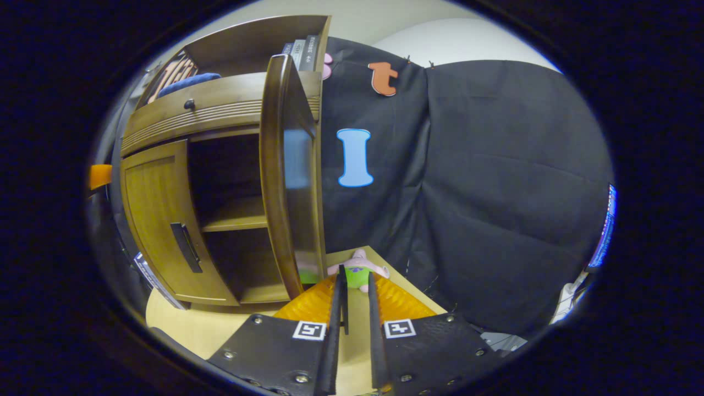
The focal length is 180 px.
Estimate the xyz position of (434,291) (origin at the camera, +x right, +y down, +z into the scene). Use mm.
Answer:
(527, 651, 920)

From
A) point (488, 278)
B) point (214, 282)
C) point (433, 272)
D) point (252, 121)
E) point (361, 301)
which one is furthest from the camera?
point (433, 272)

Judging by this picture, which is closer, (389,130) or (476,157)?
(476,157)

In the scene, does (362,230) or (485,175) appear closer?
(485,175)

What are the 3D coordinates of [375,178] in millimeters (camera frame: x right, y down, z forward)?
(112, -134, 866)

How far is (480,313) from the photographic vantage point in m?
0.593

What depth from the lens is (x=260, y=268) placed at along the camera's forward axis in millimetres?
536

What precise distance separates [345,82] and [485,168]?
82.7 centimetres

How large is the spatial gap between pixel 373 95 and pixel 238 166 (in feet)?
2.456

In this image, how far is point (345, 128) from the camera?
74.7 cm

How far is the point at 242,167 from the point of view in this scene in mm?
557

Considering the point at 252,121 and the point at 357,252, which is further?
the point at 357,252

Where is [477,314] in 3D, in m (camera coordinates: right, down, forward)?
(0.695, 0.709, 0.607)

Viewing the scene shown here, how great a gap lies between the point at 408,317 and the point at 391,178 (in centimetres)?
86.2

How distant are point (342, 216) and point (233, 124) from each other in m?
0.674

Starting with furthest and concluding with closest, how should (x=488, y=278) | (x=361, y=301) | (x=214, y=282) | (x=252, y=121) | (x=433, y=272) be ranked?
(x=433, y=272) > (x=488, y=278) > (x=361, y=301) > (x=214, y=282) > (x=252, y=121)

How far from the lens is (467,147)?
2.322 feet

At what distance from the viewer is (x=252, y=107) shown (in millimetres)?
249

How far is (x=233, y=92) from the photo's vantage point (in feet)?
0.731

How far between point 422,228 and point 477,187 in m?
0.456

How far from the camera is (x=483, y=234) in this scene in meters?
0.658

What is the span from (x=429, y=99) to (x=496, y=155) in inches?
22.65

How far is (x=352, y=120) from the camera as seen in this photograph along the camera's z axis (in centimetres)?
75.2
